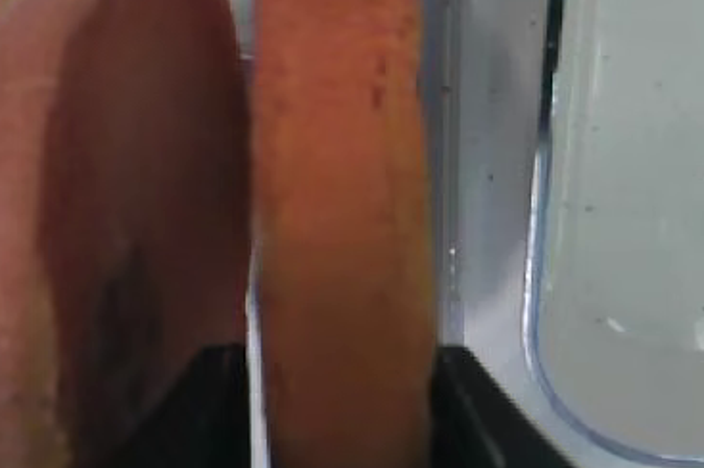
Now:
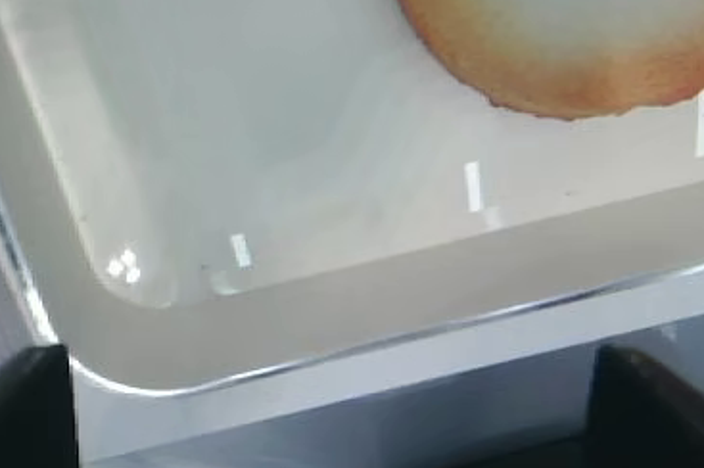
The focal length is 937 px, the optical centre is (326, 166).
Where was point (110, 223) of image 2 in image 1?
[618, 224]
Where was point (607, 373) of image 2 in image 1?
on the gripper
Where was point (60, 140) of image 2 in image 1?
[605, 109]
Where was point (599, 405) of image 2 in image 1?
on the gripper
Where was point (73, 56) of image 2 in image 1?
[669, 9]
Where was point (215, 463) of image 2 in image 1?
out of view
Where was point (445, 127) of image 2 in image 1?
out of view
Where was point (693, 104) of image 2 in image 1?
out of view
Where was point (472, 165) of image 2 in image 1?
out of view
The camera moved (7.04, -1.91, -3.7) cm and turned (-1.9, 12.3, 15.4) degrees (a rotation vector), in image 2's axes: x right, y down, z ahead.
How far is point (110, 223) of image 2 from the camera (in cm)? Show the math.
In image 1: (618, 224)
Lens distortion: small
Corrected for the turn = (618, 224) rotated by (1.9, -12.3, -15.4) degrees = (411, 141)
Parallax in x = 411 − 110 = 301 px
Pixels from centre = 411 − 326 = 85 px
Depth = (focal length × move right − pixels from centre × move ahead) ÷ parallax = (937 × 7.04 − 85 × (-3.7)) ÷ 301 = (6596.48 − (-314.5)) ÷ 301 = 6910.98 ÷ 301 = 23.0 cm
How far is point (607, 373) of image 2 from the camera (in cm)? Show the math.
In image 1: it moves with the camera, so can't triangulate
Depth by eye ≈ 11.1 cm
